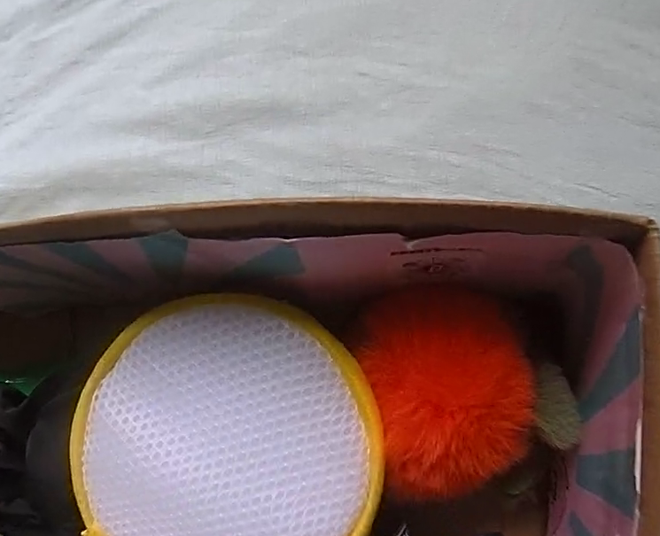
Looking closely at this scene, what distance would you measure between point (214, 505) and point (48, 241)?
0.10 m

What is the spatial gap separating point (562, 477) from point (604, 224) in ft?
0.33

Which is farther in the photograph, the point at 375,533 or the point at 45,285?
the point at 45,285

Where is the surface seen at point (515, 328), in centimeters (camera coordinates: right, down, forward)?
(6.0, 1.7, 16.8)

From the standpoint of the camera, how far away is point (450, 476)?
152 mm

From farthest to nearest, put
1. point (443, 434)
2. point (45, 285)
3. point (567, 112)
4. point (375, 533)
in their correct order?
point (567, 112)
point (45, 285)
point (375, 533)
point (443, 434)

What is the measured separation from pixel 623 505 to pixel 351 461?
0.08 m

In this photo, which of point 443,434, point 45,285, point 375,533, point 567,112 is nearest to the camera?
point 443,434

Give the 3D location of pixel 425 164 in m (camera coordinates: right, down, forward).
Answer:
(0.042, -0.046, 0.234)

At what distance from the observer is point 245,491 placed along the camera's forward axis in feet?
0.50

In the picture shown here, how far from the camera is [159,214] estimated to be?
14.2 centimetres

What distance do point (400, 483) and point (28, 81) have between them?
11.73 inches

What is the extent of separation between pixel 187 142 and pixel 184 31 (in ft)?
0.23

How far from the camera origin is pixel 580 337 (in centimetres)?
17.1

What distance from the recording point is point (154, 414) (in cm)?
16.2

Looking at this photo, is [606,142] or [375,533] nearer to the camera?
[375,533]

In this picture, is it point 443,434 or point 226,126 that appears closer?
point 443,434

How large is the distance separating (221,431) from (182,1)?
0.777 feet

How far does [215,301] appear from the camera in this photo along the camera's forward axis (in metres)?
0.17

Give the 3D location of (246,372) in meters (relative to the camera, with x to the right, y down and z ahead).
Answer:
(-0.025, 0.032, 0.162)

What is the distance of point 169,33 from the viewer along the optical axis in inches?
10.59

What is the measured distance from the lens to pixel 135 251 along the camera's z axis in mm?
161

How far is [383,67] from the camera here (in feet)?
0.81
